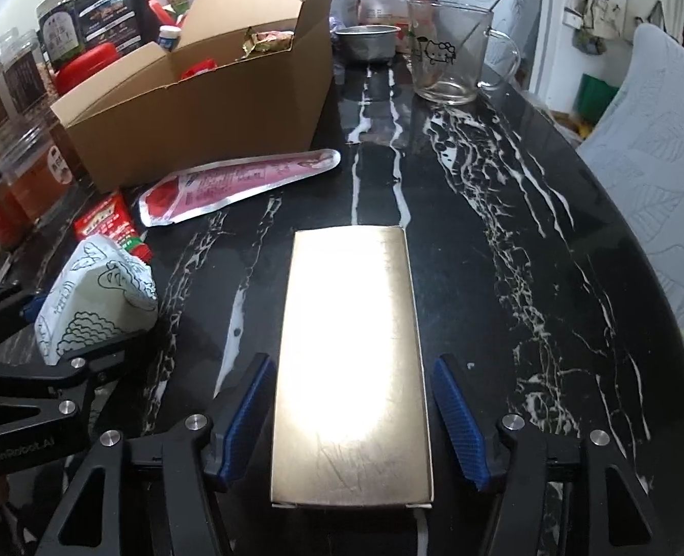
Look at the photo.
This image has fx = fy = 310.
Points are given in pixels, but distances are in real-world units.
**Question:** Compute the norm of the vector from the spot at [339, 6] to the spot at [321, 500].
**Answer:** ~72.1 centimeters

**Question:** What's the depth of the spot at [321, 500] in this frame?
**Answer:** ~7.4 centimeters

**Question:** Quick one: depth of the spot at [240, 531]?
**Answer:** ~9.0 centimeters

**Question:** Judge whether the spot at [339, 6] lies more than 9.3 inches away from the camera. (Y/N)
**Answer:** Y

